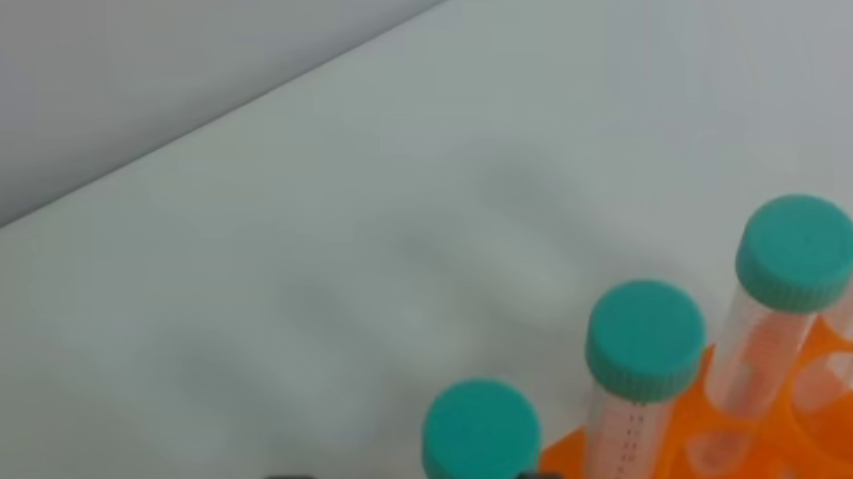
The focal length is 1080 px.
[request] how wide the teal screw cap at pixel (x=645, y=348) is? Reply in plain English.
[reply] I'd say 0.020 metres.
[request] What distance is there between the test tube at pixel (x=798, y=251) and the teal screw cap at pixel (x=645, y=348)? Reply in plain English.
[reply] Roughly 0.035 metres in a straight line.
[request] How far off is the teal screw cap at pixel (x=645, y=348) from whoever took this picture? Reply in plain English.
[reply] 0.187 metres.
